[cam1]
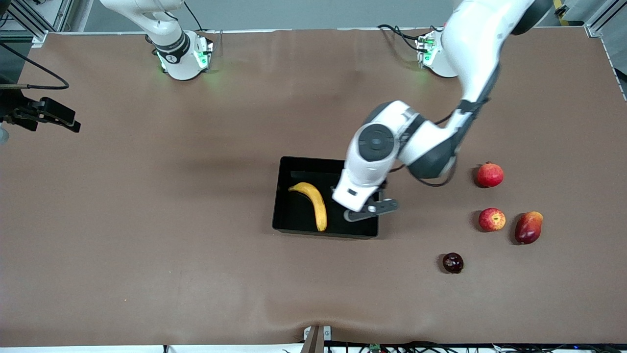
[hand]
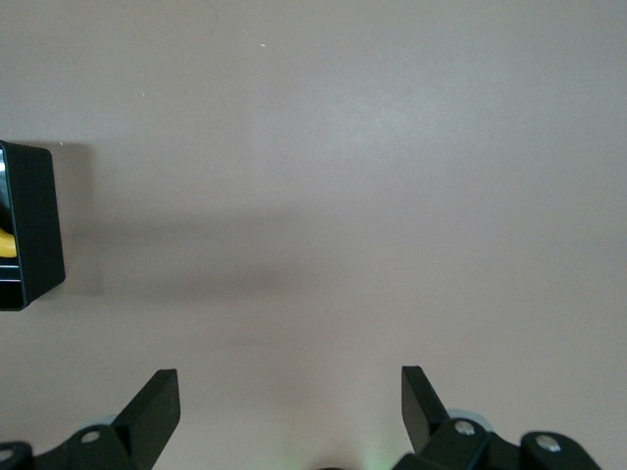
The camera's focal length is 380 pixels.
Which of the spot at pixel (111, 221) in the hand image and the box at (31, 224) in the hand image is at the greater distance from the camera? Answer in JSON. {"result": "spot at pixel (111, 221) in the hand image"}
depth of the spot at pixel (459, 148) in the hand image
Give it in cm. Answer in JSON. {"result_cm": 58.6}
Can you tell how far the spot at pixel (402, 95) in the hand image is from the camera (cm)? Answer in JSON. {"result_cm": 57.3}
